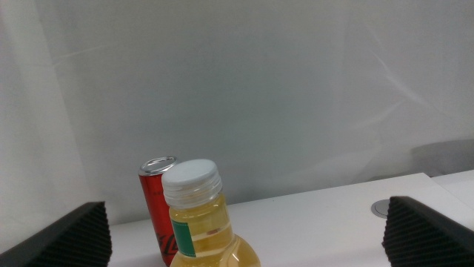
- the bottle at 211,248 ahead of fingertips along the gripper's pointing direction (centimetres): 8.0
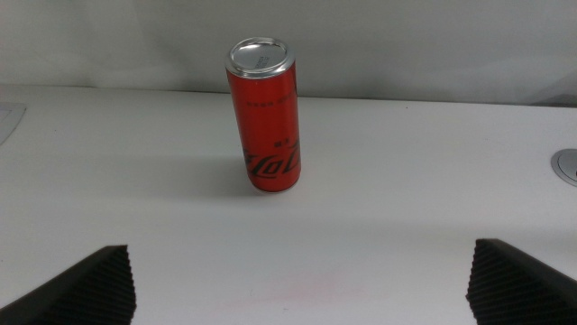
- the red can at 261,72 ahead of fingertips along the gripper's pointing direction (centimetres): 22.1
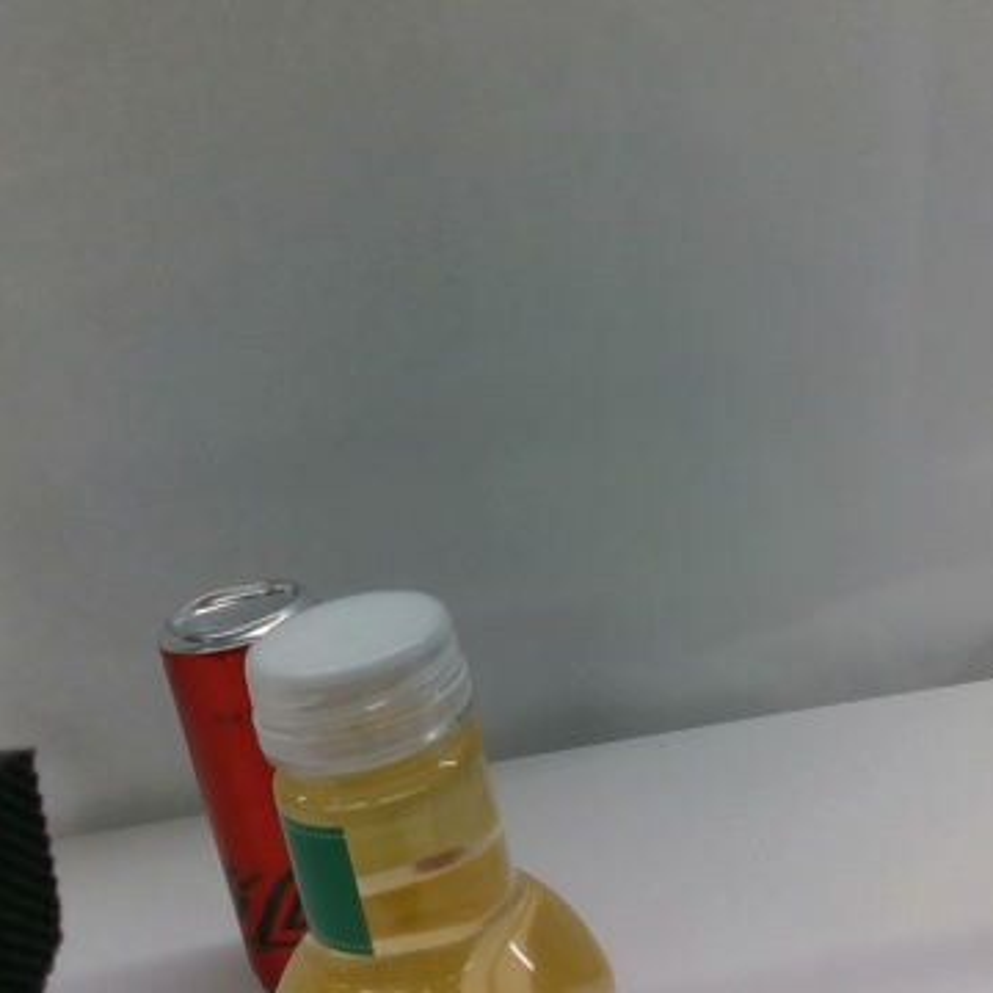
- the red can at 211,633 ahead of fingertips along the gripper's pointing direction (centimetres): 28.6
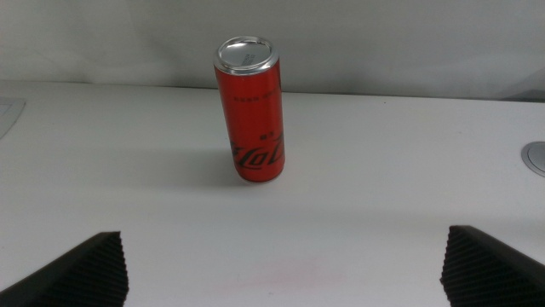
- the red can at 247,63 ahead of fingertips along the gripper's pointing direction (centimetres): 22.8
